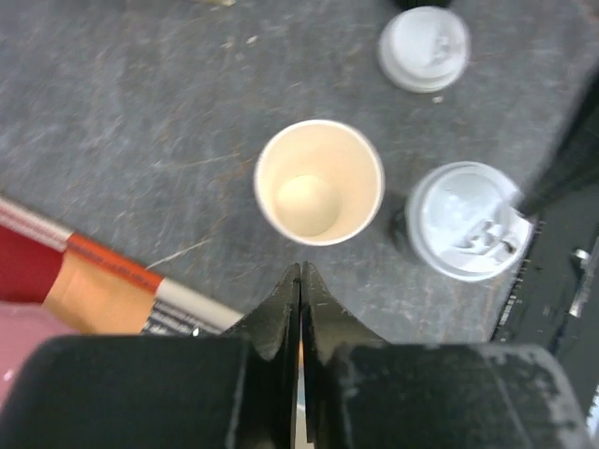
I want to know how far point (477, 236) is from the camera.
26.7 centimetres
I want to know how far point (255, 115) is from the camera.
37.0 centimetres
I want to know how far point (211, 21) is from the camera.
37.8 centimetres
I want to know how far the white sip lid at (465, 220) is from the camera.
26.8 centimetres
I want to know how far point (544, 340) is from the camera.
36.4 centimetres
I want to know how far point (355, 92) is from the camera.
38.1 centimetres
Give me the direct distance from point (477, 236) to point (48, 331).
36.9 centimetres
